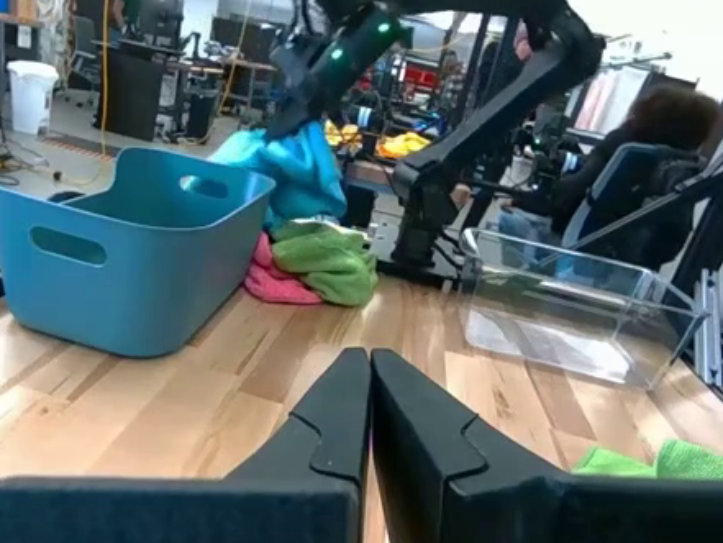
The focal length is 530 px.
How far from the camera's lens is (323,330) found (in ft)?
1.806

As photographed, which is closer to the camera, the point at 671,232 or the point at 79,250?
the point at 79,250

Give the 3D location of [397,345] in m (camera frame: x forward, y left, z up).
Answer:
(0.557, -0.037, -0.077)

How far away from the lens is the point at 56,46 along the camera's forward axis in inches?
188.84

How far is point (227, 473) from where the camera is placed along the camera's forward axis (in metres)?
0.329

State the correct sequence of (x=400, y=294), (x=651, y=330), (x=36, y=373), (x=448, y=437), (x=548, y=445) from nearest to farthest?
(x=448, y=437) < (x=36, y=373) < (x=548, y=445) < (x=651, y=330) < (x=400, y=294)

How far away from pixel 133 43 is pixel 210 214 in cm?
502.5

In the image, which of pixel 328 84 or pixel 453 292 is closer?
pixel 328 84

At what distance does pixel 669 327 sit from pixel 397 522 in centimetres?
57.6

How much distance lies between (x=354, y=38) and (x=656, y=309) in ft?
1.441

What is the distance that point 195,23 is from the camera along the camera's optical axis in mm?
4848

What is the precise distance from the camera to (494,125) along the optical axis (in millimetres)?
719

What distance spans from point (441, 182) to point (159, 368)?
452 millimetres

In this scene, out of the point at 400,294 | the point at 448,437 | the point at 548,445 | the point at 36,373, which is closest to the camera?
the point at 448,437

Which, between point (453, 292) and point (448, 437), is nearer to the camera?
point (448, 437)

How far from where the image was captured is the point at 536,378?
22.17 inches

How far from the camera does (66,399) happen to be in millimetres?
352

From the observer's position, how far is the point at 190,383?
0.407 m

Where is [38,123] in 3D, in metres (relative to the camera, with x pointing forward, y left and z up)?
(4.680, 2.965, 1.356)

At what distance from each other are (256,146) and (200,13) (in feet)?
16.159

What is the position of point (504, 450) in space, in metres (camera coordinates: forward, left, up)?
(0.066, -0.018, -0.022)

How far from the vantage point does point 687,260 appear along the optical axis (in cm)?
72.5

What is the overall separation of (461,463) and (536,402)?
0.487 m
